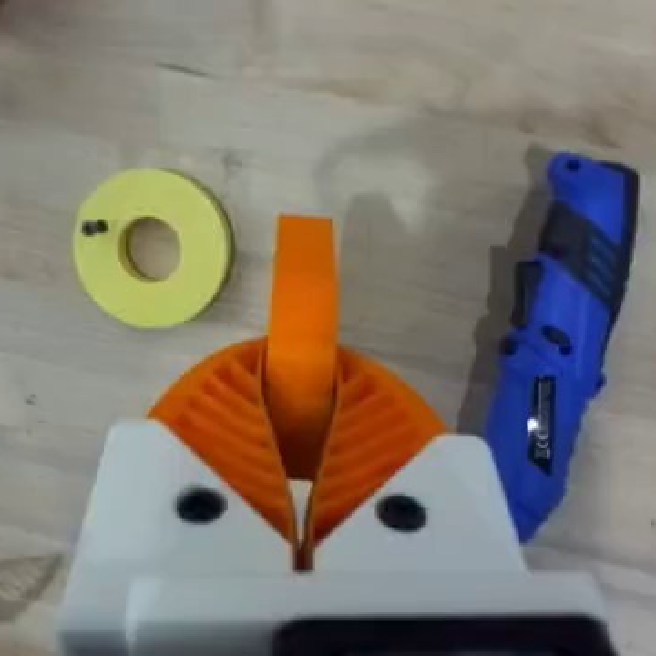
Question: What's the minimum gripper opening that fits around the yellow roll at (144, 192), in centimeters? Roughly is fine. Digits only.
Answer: 9

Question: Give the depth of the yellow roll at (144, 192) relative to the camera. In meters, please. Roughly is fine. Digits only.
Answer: 0.37

